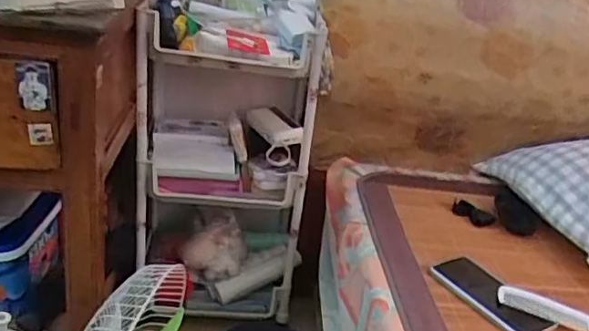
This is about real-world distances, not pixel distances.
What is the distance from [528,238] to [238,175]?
50.6 cm

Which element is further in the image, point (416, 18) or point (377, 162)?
point (377, 162)

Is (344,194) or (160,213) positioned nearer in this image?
(344,194)

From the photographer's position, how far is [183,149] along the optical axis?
105.9 cm

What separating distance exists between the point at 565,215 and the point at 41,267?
0.847 metres

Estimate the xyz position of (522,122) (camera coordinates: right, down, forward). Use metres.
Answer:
(0.444, -0.083, 1.134)

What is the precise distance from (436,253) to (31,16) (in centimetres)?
63.2

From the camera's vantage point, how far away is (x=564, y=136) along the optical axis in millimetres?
1164

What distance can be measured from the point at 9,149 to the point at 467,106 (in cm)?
81.0

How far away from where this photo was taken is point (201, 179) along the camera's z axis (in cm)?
103.5

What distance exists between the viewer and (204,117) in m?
1.140

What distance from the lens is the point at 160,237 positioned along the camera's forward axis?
3.726ft

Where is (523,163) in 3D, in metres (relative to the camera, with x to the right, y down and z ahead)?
(0.433, -0.003, 1.100)

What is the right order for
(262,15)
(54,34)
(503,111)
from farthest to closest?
(503,111), (262,15), (54,34)

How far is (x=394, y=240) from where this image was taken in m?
0.905

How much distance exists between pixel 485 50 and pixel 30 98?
2.574 feet

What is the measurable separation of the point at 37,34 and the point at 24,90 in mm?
68

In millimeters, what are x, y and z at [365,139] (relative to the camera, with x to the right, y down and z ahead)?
(142, -51, 1168)

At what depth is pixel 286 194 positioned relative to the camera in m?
1.048

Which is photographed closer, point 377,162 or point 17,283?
point 17,283

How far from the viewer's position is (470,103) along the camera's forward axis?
3.680 ft

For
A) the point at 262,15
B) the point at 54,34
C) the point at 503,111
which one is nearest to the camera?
the point at 54,34

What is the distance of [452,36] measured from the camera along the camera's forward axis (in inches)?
41.28
